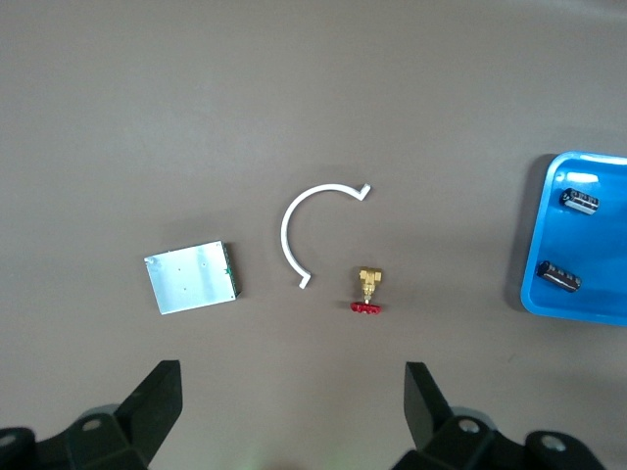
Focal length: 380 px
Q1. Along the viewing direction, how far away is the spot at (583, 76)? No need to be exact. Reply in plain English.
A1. The distance between the lens and the spot at (583, 76) is 59 cm.

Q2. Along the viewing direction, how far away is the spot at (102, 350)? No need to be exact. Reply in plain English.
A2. The distance between the lens and the spot at (102, 350) is 67 cm.

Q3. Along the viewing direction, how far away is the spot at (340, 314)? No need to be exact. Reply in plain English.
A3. The distance between the lens and the spot at (340, 314) is 65 cm.

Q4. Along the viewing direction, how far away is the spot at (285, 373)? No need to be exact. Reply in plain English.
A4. The distance between the lens and the spot at (285, 373) is 67 cm.

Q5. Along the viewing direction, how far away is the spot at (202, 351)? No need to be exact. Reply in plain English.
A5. The distance between the lens and the spot at (202, 351) is 67 cm.

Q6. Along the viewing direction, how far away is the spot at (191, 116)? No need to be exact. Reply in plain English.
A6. The distance between the lens and the spot at (191, 116) is 61 cm.

